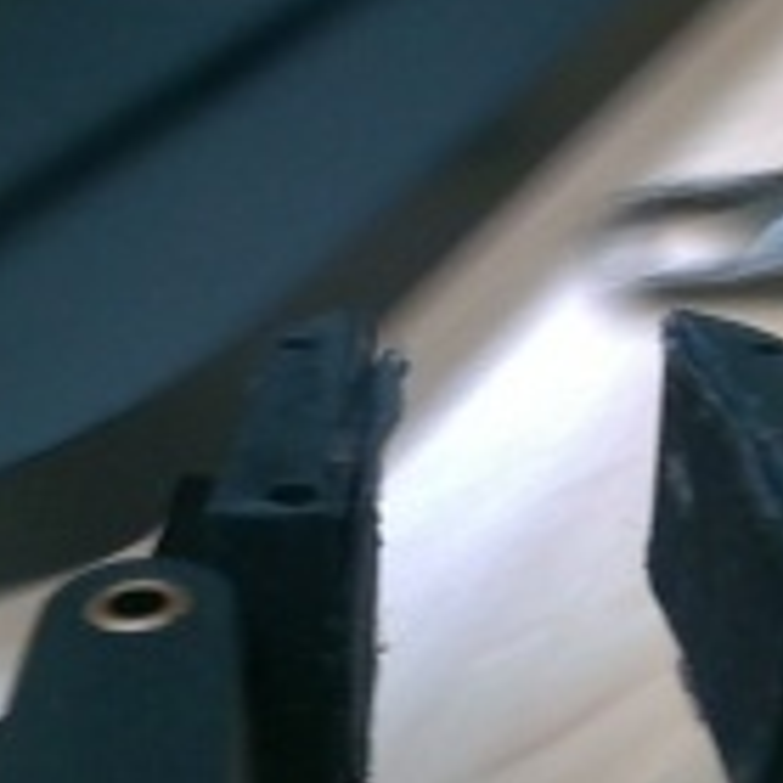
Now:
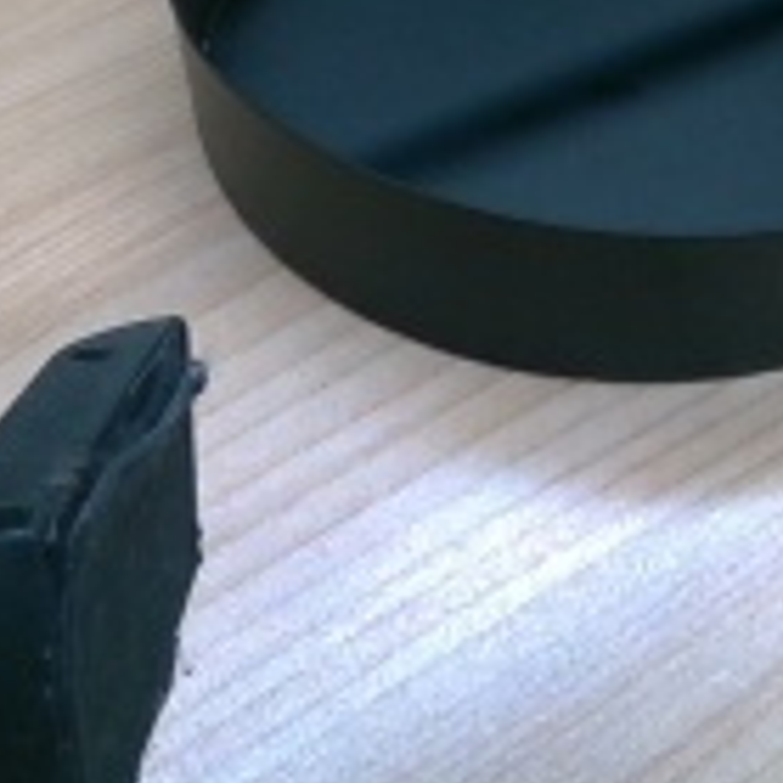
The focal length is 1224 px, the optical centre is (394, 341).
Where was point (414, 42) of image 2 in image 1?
out of view
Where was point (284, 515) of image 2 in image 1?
out of view
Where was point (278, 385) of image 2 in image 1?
out of view
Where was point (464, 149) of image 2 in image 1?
out of view
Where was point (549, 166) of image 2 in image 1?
out of view
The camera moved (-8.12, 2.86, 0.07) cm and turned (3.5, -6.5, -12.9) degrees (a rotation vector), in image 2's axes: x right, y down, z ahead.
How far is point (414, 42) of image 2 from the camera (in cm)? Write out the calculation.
Match in image 1: out of view, so can't triangulate
Estimated depth ≈ 22.3 cm
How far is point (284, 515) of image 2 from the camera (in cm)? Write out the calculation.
Match in image 1: out of view, so can't triangulate
Estimated depth ≈ 16.3 cm
